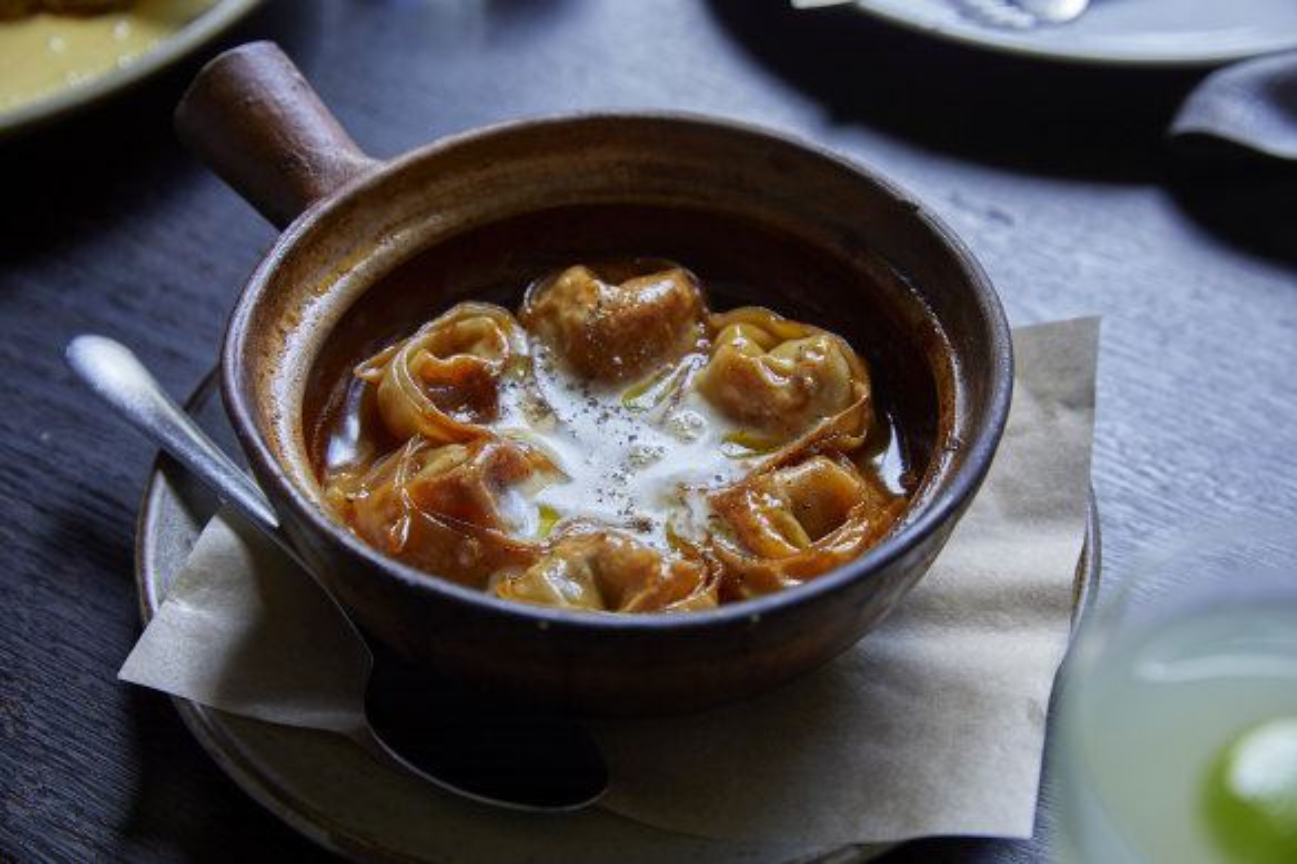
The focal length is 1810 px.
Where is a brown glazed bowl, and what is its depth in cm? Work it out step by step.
Position in the image: (562, 216)
Endpoints: (183, 136), (982, 469)
Apparent size = √((982 - 183)² + (469 - 136)²) = 866 px
Actual size ≈ 20.2 cm
Distance from the camera = focal length × actual size / apparent size = 1810 × 20.2 / 866 = 42.2 cm
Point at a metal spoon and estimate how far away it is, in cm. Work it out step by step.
Position in the image: (391, 687)
Endpoints: (72, 340), (582, 807)
Apparent size = √((582 - 72)² + (807 - 340)²) = 692 px
Actual size ≈ 14.4 cm
Distance from the camera = focal length × actual size / apparent size = 1810 × 14.4 / 692 = 37.7 cm
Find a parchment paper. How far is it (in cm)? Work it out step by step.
Position in the image: (780, 745)
Endpoints: (127, 678), (1067, 638)
Apparent size = √((1067 - 127)² + (678 - 638)²) = 941 px
Actual size ≈ 20.1 cm
Distance from the camera = focal length × actual size / apparent size = 1810 × 20.1 / 941 = 38.7 cm
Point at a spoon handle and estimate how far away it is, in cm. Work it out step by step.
Position in the image: (165, 420)
Endpoints: (74, 338), (278, 527)
Apparent size = √((278 - 74)² + (527 - 338)²) = 278 px
Actual size ≈ 6.8 cm
Distance from the camera = focal length × actual size / apparent size = 1810 × 6.8 / 278 = 44.3 cm
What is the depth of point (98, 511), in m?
0.46
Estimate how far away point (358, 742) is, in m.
0.38
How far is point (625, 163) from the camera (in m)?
0.44
